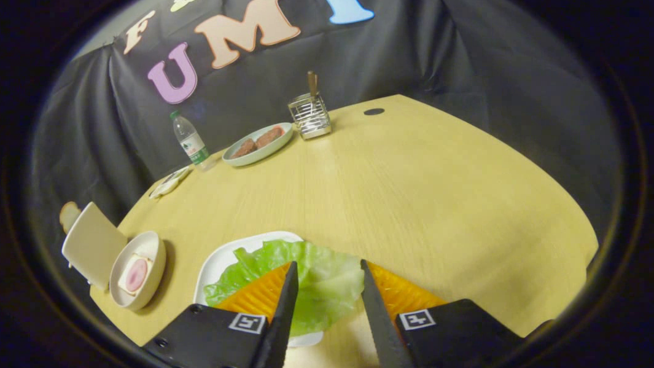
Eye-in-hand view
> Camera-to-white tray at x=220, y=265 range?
Roughly 20.0cm.
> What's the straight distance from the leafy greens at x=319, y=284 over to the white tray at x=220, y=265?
Looks like 13.9cm.
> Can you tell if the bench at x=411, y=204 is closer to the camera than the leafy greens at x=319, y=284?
No.
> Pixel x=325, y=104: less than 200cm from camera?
Yes.
